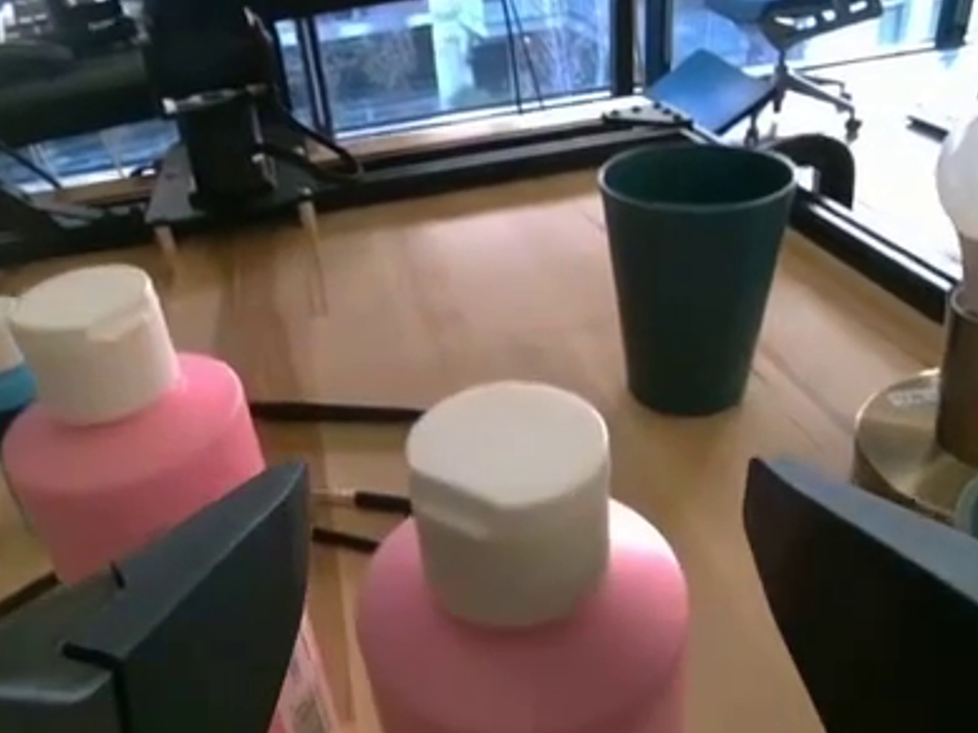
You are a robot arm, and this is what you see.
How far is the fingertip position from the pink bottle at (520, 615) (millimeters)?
17
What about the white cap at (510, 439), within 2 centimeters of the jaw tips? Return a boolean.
true
